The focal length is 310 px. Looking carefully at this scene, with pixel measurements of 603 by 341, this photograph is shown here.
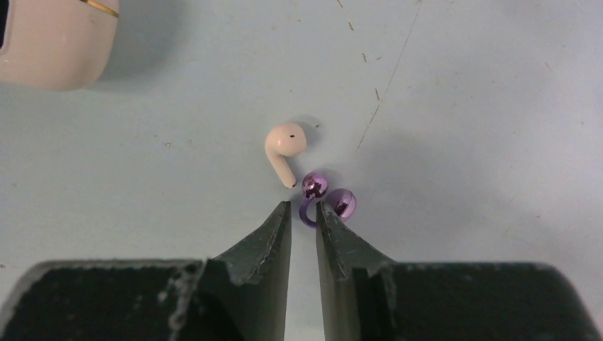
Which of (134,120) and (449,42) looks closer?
(134,120)

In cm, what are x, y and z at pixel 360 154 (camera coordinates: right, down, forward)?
(2.9, -0.9, 15.8)

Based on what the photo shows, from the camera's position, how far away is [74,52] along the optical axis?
0.288 ft

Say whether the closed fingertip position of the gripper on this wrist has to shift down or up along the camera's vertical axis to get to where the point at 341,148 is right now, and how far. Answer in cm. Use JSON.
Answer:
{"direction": "up", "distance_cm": 2.9}

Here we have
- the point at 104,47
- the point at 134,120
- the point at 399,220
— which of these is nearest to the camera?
the point at 104,47

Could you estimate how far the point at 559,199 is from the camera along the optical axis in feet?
0.796

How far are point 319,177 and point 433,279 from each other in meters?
0.117

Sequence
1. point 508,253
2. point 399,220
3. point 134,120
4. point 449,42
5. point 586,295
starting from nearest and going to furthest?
point 134,120 < point 449,42 < point 399,220 < point 508,253 < point 586,295

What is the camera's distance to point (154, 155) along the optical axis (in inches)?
4.80

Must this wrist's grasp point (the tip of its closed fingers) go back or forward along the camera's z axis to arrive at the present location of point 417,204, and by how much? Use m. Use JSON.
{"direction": "forward", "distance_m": 0.036}

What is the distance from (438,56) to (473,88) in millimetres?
33

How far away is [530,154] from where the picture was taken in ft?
0.691

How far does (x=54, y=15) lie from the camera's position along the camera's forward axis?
0.081 meters

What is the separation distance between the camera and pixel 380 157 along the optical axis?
0.536 ft

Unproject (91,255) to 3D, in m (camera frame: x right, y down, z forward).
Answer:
(-0.088, 0.035, 0.125)

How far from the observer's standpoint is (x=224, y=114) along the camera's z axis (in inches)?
5.01

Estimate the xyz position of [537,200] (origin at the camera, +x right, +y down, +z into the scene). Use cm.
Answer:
(17.9, 2.2, 23.1)

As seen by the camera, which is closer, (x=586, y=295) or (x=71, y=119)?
(x=71, y=119)

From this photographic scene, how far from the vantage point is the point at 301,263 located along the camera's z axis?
166mm

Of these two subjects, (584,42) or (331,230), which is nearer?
(331,230)

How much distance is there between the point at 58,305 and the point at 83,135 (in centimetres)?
10.1

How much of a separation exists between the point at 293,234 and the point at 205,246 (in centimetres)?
4.4

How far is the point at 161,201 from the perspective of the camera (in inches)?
5.07

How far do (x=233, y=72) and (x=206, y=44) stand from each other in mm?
14

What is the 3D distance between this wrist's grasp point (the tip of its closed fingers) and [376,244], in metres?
0.061

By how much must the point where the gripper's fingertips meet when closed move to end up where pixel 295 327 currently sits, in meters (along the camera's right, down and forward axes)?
(-0.005, 0.075, 0.030)

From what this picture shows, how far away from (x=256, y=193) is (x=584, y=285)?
1.218ft
